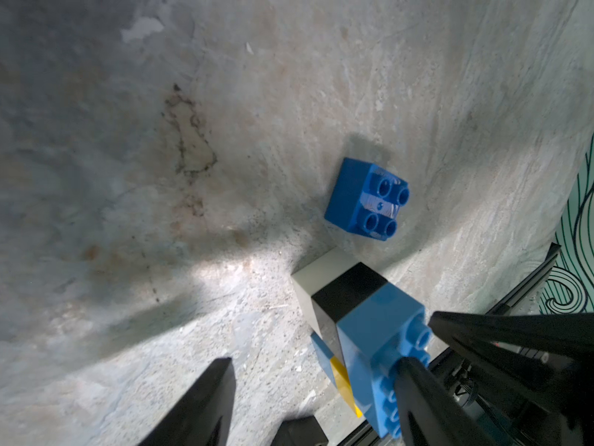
(1) Give the depth of point <457, 339> relative to the camera.
1: 0.16 m
2: 0.31 m
Solution: 1
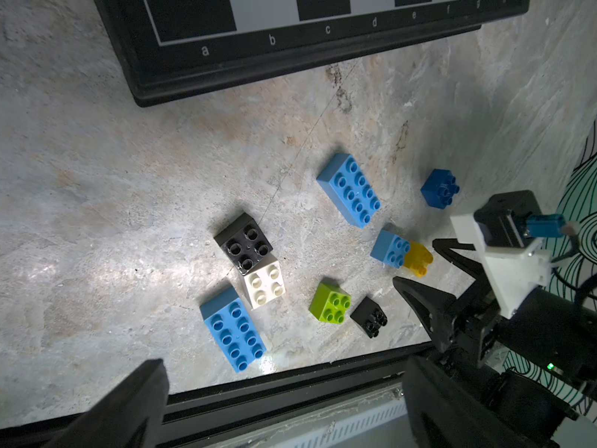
(2) Give the depth of point <271, 285> relative to the camera.
1: 0.09 m
2: 0.14 m
3: 0.21 m
Solution: 3
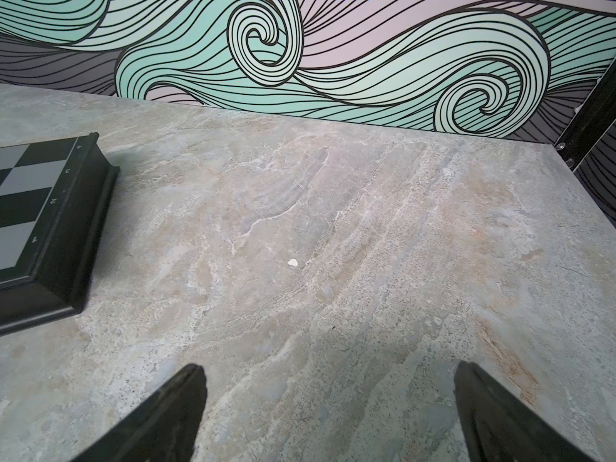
(3) Give the depth of point <31, 243> relative to the camera.
1: 0.04 m
2: 0.11 m
3: 0.19 m
4: 0.07 m
Solution: 3
